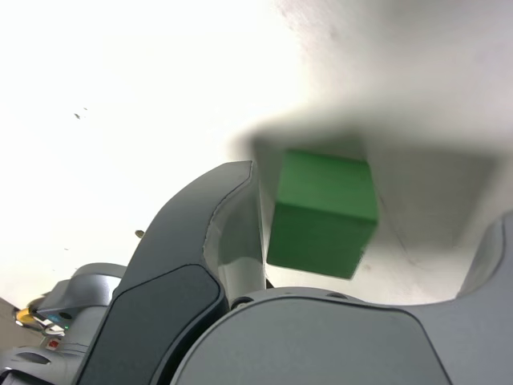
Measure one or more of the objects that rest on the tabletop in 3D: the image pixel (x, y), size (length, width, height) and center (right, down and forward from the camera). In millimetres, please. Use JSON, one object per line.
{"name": "green cube", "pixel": [325, 215], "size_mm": [37, 31, 45], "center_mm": [28, 6, 139]}

